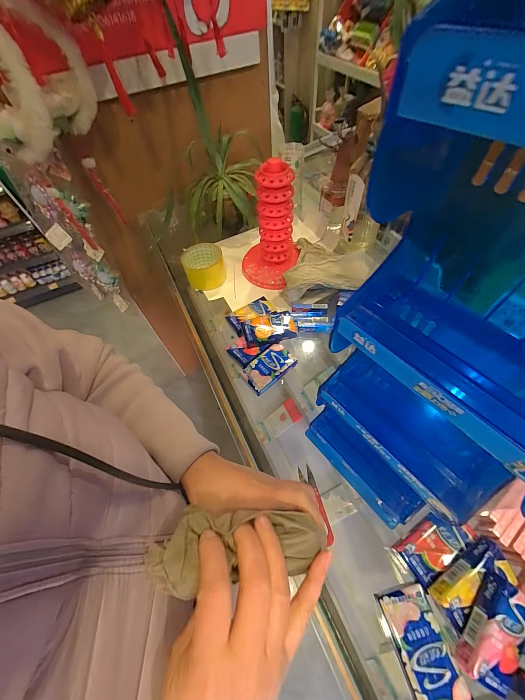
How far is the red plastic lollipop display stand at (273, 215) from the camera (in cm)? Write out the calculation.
Edge pixels: (282, 158), (263, 289)
Actual span: about 26.4 cm
Span in the image = sqrt((282 - 263)^2 + (289 - 158)^2) = 132 px
Focal length: about 270 px
Depth = focal length * actual span / span in the image = 270 * 26.4 / 132 = 54.0 cm
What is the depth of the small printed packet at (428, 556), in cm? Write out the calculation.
Edge pixels: (415, 580), (469, 526)
Actual span: about 9.2 cm
Span in the image = sqrt((469 - 415)^2 + (580 - 526)^2) = 76 px
Depth = focal length * actual span / span in the image = 270 * 9.2 / 76 = 32.7 cm
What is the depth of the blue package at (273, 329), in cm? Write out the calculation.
Edge pixels: (243, 334), (295, 323)
Actual span: about 9.8 cm
Span in the image = sqrt((295 - 243)^2 + (334 - 323)^2) = 53 px
Depth = focal length * actual span / span in the image = 270 * 9.8 / 53 = 49.9 cm
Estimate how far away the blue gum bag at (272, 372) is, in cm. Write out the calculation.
Edge pixels: (247, 383), (288, 351)
Actual span: about 9.2 cm
Span in the image = sqrt((288 - 247)^2 + (383 - 351)^2) = 52 px
Depth = focal length * actual span / span in the image = 270 * 9.2 / 52 = 47.8 cm
